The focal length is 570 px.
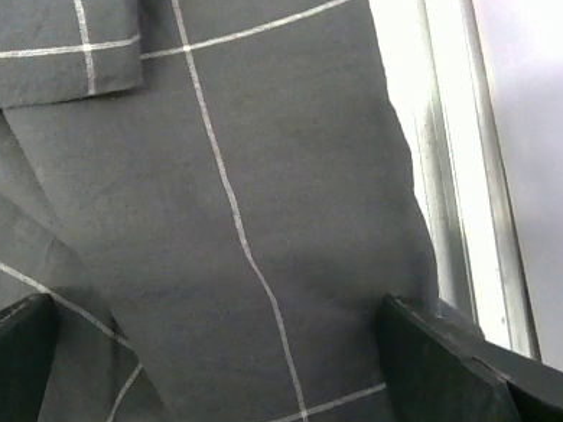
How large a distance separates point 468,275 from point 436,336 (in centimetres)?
6.3

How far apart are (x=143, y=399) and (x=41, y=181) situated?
2.45 inches

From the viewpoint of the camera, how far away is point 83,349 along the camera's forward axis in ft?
0.47

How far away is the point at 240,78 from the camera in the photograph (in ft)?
0.46

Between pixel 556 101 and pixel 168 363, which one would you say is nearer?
pixel 168 363

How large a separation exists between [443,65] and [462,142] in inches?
0.89

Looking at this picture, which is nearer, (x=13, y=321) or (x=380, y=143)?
(x=13, y=321)

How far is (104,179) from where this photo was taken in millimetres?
131

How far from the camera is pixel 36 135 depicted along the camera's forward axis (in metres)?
0.13

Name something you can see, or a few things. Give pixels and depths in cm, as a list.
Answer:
- crumpled checked cloth (233, 172): 13.9 cm

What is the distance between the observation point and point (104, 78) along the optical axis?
12.7cm

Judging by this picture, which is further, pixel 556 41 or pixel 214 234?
pixel 556 41

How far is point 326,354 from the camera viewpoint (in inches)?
5.51

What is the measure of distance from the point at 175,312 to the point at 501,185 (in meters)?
0.11

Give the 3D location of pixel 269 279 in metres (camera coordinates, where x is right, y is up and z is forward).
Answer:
(-0.003, -0.016, 0.136)

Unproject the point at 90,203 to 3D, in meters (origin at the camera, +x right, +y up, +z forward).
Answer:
(-0.045, 0.002, 0.130)

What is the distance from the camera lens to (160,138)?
0.14m

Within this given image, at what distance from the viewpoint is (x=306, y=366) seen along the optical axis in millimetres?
138
